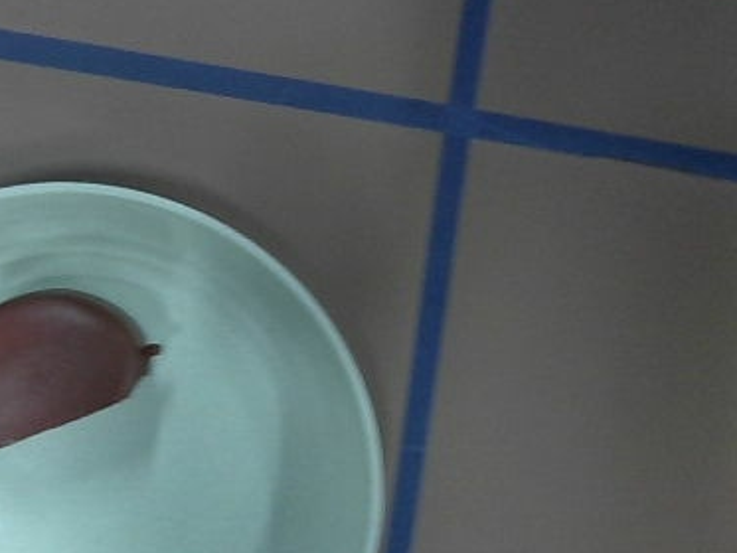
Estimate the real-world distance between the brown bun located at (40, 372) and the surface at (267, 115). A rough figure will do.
12 centimeters.
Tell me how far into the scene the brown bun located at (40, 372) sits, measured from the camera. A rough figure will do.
27 centimeters.
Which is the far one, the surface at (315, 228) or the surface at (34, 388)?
The surface at (315, 228).
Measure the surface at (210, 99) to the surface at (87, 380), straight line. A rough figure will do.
10 centimeters.
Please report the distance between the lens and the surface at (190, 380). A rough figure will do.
31 centimeters.
